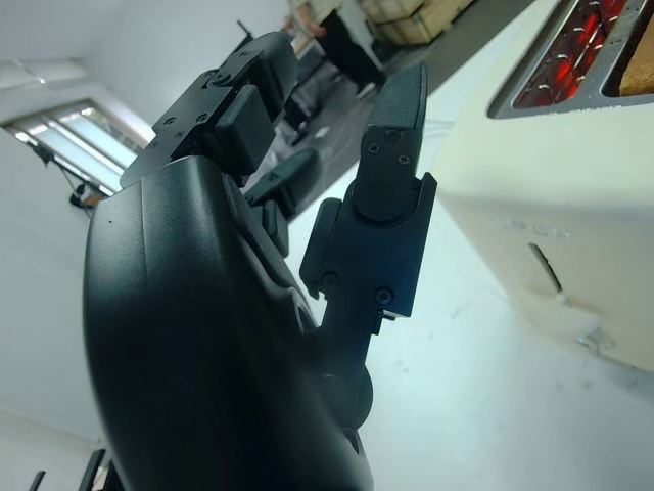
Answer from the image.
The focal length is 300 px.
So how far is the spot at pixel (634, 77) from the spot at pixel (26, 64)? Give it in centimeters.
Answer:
418.9 cm
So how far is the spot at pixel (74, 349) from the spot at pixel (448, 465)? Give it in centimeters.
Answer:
226.1 cm
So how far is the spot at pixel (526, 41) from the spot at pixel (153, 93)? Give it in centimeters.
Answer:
413.5 cm
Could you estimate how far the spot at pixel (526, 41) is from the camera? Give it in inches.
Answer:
6.5 in
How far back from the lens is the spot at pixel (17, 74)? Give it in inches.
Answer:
102.7 in
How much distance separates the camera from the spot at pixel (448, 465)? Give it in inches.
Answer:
7.8 in
